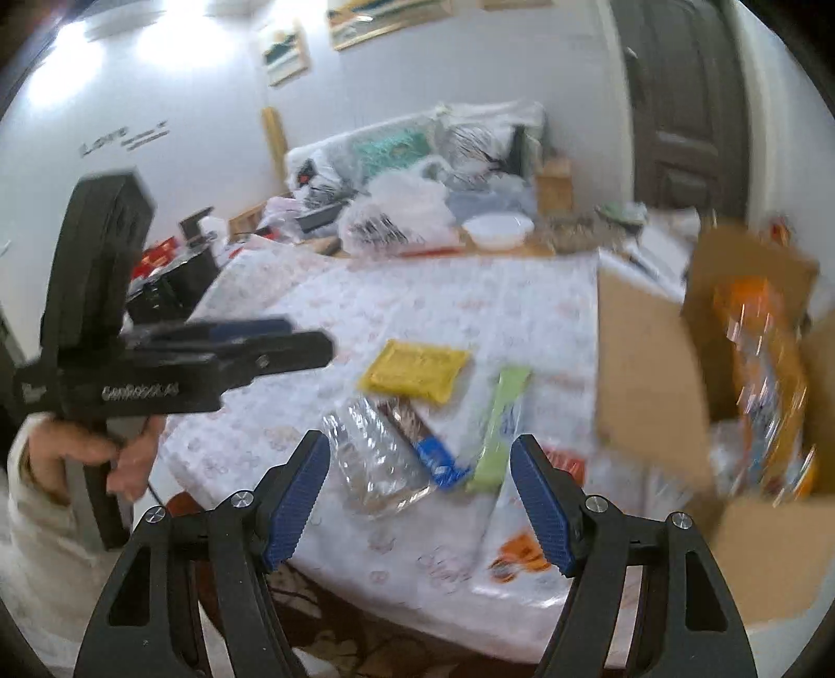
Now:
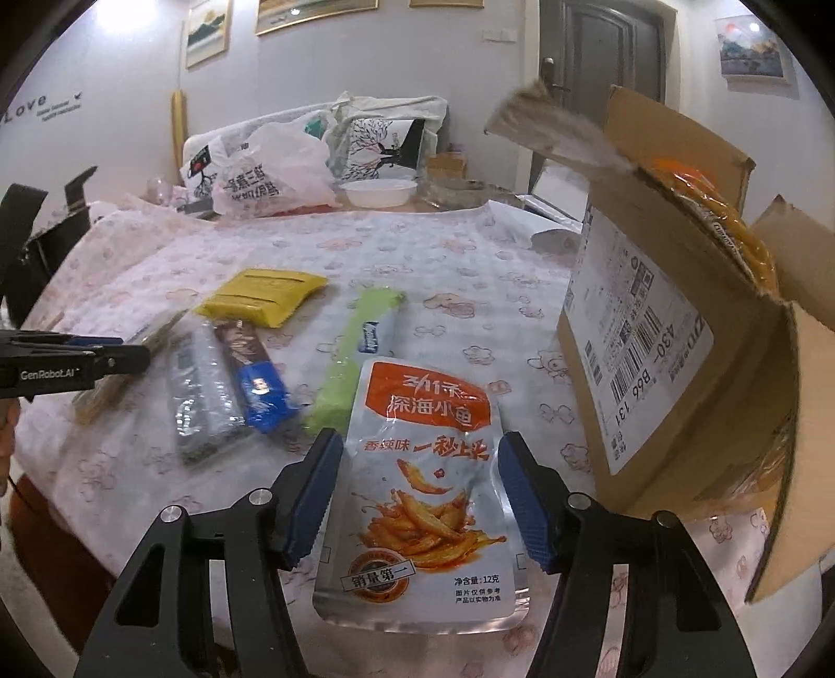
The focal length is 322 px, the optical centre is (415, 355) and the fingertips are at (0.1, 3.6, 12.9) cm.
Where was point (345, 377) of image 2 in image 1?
[495, 454]
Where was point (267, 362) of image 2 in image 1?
[433, 437]
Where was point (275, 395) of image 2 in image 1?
[445, 464]
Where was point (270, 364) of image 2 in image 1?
[435, 438]
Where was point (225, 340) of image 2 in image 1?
[395, 418]
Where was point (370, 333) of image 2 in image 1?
[509, 414]
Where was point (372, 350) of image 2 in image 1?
[511, 430]
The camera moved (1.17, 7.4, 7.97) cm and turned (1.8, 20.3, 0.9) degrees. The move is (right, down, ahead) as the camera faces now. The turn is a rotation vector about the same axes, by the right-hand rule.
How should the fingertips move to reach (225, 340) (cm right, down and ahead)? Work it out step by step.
Same point in image 1: (395, 418)
Lens distortion: large, but it has little effect on this depth
Corrected for the turn = (395, 418) rotated by (-1.8, -20.3, -0.9) degrees = (273, 436)
Shift in y = 436 - 340 = 96 px
Pixels from centre = 436 - 355 = 81 px
Depth = (focal length * move down - pixels from centre * move ahead) / shift = (322 * 7.4 - 81 * 7.97) / 96 = (2382.8 - 645.57) / 96 = 1737.23 / 96 = 18.1 cm
Right of the camera: about -12.2 cm
Down from the camera: about -0.9 cm
Offset = (right, down, depth) - fingertips = (-12.2, -0.9, 18.1) - (0.1, 3.6, 12.9) = (-12.3, -4.5, 5.2) cm
Would closing now pinch that exact spot? no
